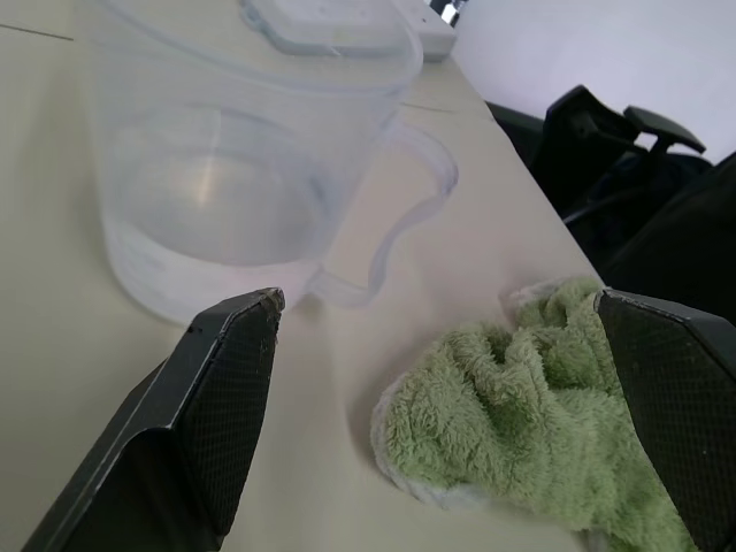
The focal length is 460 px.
Q1. Give me the range from the camera to the green cloth at pixel (518, 426). (in mm)
A1. 148 millimetres

